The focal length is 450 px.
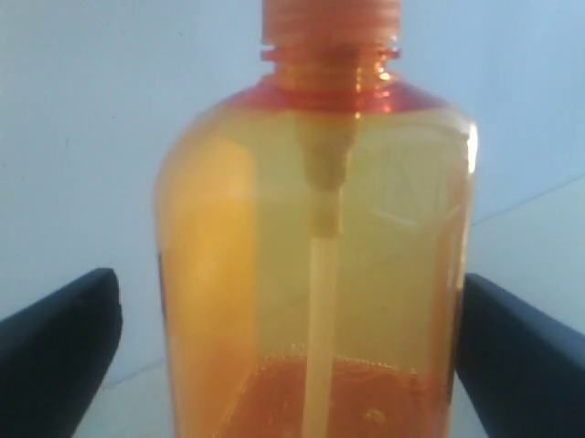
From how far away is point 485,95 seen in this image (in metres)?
0.511

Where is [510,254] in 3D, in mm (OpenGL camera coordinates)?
(239, -60, -493)

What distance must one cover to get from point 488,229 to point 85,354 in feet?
1.794

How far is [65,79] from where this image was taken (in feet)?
0.755

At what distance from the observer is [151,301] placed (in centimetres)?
31.5

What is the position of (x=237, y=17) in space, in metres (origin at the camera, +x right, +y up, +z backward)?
(-0.032, 0.108, -0.270)

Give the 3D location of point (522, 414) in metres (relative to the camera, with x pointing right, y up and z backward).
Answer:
(0.040, -0.038, -0.079)

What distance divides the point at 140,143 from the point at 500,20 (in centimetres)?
41.4

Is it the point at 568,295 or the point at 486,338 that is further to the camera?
the point at 568,295

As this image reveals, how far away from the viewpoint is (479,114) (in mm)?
515

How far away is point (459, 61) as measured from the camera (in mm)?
468

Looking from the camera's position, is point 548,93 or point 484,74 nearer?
point 484,74

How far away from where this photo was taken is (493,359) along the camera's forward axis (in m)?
0.090

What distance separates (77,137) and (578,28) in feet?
2.032

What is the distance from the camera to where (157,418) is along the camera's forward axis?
29.9 centimetres

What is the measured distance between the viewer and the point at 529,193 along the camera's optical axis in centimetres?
63.9

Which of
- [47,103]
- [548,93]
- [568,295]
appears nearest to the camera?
[47,103]

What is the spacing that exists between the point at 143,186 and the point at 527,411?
9.65 inches

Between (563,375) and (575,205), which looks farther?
(575,205)

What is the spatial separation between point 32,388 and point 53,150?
0.195 metres

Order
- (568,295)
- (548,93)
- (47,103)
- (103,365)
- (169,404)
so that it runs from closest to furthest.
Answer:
(103,365)
(47,103)
(169,404)
(568,295)
(548,93)

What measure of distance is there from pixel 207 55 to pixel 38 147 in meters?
0.106

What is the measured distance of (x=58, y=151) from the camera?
9.51 inches
